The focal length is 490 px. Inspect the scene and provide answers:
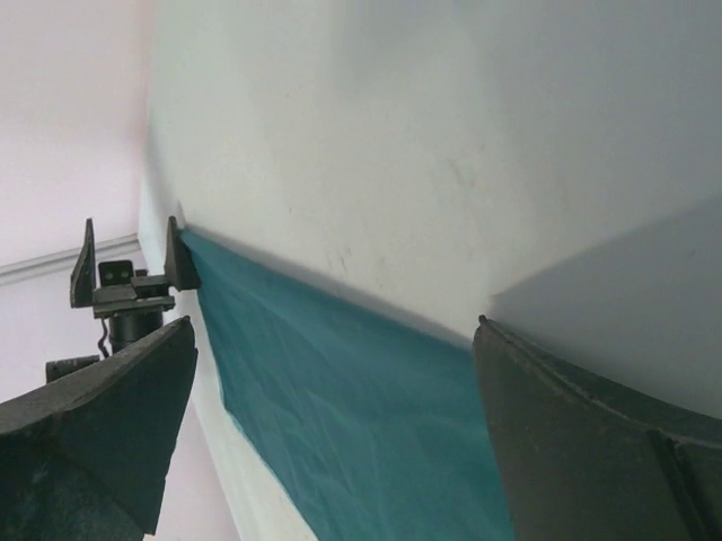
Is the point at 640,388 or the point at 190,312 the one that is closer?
the point at 640,388

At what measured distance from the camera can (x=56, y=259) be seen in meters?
0.92

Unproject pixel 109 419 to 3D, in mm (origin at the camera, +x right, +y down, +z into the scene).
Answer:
(-48, 29, 90)

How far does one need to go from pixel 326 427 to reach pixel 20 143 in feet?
1.49

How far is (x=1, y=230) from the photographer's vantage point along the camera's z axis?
2.305 ft

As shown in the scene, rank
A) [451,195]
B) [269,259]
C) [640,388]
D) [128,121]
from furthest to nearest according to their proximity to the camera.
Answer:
1. [128,121]
2. [269,259]
3. [451,195]
4. [640,388]

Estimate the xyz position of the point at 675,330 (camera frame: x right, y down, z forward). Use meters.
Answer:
(0.066, 0.013, 0.104)

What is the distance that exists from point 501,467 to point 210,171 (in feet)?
1.03

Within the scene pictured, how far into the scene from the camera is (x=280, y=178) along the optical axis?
258 mm

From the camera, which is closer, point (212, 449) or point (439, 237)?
point (439, 237)

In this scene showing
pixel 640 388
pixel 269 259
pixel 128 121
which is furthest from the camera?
pixel 128 121

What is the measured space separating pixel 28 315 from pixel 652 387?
1058 mm

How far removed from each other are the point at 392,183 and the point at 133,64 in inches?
15.12

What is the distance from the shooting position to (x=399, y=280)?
189mm

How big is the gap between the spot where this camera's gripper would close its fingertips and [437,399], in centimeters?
6.1

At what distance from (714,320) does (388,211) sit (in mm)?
107

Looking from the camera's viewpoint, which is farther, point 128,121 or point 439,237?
point 128,121

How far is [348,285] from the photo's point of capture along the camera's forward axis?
226 millimetres

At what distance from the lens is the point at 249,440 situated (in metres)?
0.53

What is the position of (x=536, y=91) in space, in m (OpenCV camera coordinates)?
(0.041, -0.042, 0.116)

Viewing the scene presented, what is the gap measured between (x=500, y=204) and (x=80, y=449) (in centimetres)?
11.3

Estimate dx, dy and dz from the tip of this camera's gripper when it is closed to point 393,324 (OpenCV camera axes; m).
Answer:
(0.021, 0.005, 0.052)

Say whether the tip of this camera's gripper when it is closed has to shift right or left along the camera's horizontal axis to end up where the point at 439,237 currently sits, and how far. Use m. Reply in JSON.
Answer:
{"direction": "right", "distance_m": 0.034}

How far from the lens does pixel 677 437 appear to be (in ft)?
0.21

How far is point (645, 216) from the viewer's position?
0.338ft

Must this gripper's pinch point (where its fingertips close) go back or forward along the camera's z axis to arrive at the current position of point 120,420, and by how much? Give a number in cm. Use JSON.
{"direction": "back", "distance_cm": 5.5}

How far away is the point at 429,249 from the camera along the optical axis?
0.17 metres
